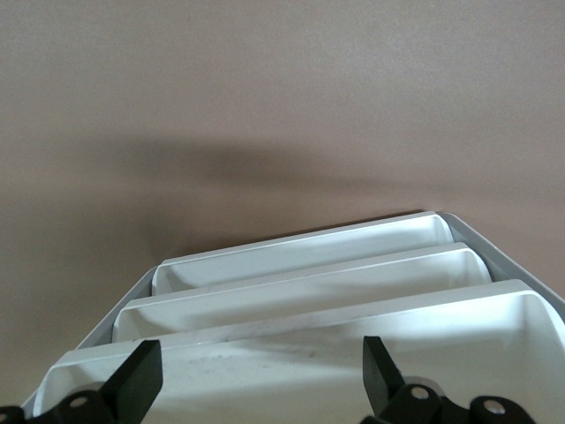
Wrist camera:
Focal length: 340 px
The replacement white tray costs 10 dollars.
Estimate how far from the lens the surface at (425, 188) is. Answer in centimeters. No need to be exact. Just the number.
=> 30
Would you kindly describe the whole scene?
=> Three white, tray-like compartments are arranged one behind another between grey side rails, in front of a plain brownish surface. Two black gripper fingers with visible screws reach in from the bottom of the view. A soft shadow falls on the surface behind the compartments.
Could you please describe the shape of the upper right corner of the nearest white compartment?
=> Smoothly rounded
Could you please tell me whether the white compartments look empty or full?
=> They look empty
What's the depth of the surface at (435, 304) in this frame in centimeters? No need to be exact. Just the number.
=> 16
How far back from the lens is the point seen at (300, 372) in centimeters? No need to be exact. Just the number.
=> 18
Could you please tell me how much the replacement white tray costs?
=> The replacement white tray costs 10 dollars.
